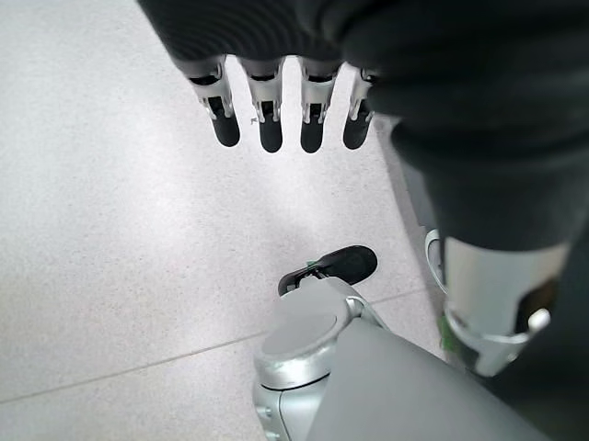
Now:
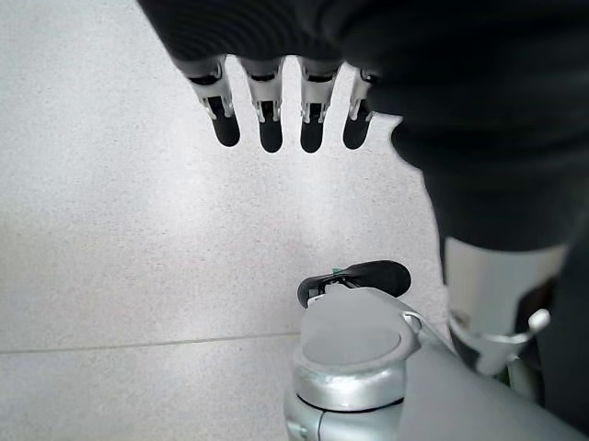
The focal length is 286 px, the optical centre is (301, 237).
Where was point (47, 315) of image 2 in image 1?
[42, 358]
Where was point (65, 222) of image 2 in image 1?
[41, 266]
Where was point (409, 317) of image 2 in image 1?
[352, 300]
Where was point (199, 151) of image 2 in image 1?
[160, 173]
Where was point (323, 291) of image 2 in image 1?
[298, 285]
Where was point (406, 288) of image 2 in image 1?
[375, 267]
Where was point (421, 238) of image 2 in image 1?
[381, 220]
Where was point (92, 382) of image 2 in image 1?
[99, 411]
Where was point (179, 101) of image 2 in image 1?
[131, 128]
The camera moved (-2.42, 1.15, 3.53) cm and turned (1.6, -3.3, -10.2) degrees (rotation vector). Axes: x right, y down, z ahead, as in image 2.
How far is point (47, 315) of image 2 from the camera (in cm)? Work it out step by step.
Match in image 1: (42, 358)
Lens distortion: small
Corrected for the turn = (42, 358) rotated by (-1.6, 3.3, 10.2) degrees = (51, 316)
Parallax in x = 51 - 47 = 4 px, too small to triangulate
Depth ≈ 51.2 cm
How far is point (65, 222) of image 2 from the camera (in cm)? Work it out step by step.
Match in image 1: (41, 266)
Lens distortion: small
Corrected for the turn = (41, 266) rotated by (-1.6, 3.3, 10.2) degrees = (68, 230)
Parallax in y = 230 - 222 = 8 px, too small to triangulate
Depth ≈ 53.6 cm
